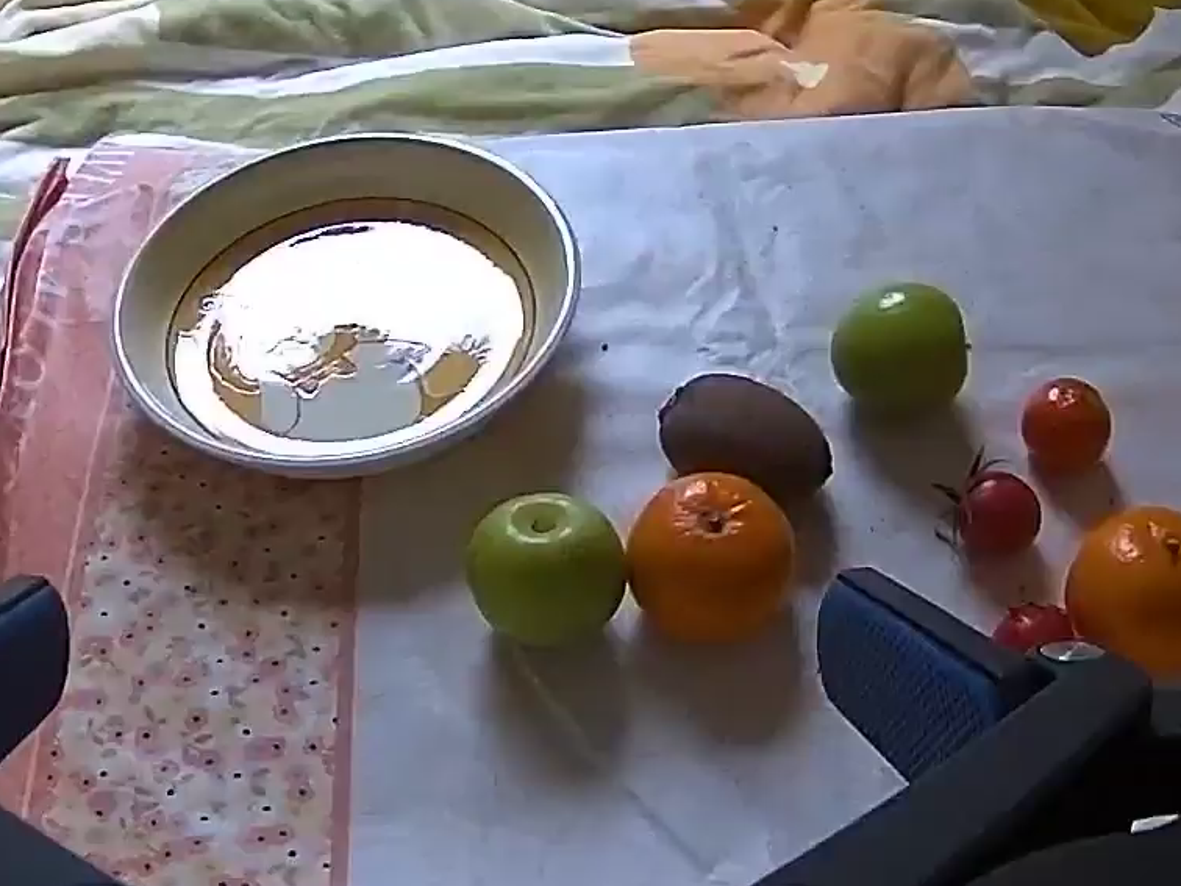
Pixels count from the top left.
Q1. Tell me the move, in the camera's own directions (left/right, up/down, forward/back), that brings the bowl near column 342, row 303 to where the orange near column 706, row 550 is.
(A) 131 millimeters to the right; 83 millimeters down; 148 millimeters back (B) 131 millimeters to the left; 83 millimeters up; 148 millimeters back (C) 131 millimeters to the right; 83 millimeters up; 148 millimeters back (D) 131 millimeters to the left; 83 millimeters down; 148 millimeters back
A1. (A)

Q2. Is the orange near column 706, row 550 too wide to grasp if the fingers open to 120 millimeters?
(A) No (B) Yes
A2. (A)

